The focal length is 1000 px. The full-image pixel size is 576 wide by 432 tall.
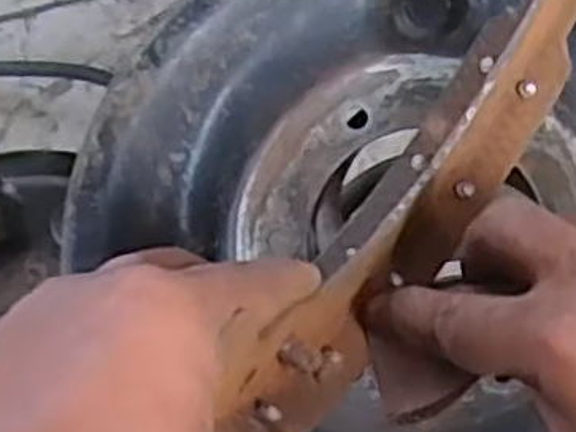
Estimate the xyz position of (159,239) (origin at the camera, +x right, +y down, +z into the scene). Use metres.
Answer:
(-0.050, 0.009, 0.407)

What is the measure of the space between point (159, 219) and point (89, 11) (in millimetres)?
421

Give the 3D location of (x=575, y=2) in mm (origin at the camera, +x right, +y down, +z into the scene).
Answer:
(107, -80, 360)

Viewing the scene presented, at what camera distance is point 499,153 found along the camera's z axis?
14.81 inches

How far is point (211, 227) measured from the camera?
41.4cm

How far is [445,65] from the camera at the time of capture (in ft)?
1.296

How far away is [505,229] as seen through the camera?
302 mm

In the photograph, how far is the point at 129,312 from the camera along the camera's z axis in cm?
21.7

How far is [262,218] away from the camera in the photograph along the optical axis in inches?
15.39

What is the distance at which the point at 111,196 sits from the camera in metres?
0.396

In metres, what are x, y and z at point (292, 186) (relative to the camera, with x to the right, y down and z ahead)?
(0.002, -0.011, 0.392)

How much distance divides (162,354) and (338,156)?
19.1 cm

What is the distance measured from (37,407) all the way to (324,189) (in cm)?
20.6

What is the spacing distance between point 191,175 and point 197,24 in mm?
60

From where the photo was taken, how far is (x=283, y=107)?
0.413 m

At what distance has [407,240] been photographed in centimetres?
36.7
